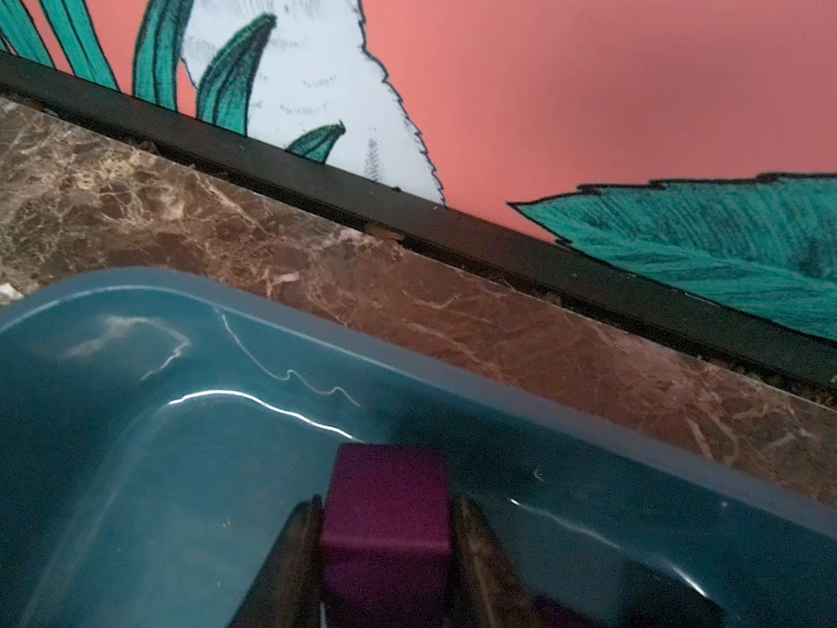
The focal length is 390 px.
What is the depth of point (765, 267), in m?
0.165
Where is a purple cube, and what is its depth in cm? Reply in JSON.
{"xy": [385, 540], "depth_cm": 7.9}
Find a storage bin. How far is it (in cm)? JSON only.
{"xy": [68, 425], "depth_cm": 11.6}
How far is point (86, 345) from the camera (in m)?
0.103
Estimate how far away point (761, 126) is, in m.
0.124
